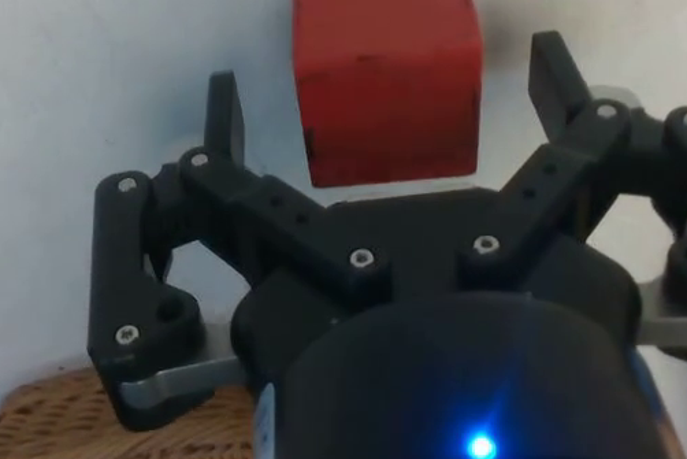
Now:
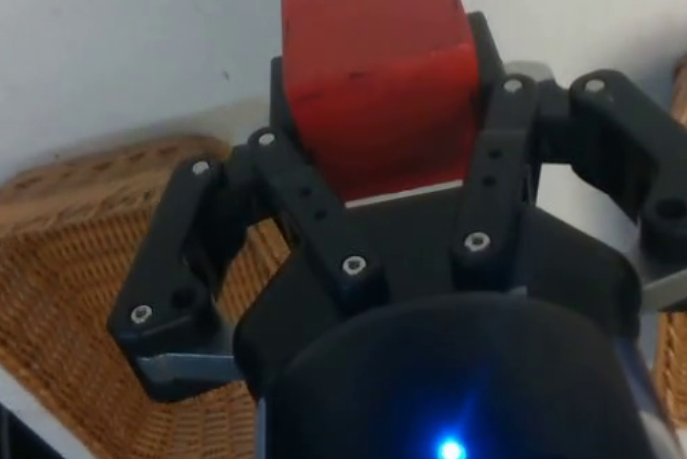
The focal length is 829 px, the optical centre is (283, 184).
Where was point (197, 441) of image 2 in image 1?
out of view
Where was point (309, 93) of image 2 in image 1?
moved
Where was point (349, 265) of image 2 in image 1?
moved
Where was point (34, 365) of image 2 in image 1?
out of view
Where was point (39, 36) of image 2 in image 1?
[27, 264]
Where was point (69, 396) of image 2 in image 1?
out of view
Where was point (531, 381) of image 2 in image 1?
on the gripper
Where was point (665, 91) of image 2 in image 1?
out of view
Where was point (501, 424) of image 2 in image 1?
on the gripper
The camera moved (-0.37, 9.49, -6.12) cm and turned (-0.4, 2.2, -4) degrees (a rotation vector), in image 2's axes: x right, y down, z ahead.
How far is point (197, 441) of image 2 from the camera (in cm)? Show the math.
Match in image 1: out of view, so can't triangulate
Depth by eye ≈ 61.5 cm
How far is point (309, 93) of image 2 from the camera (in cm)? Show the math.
Match in image 1: it moved, so can't triangulate
Depth by eye ≈ 18.8 cm
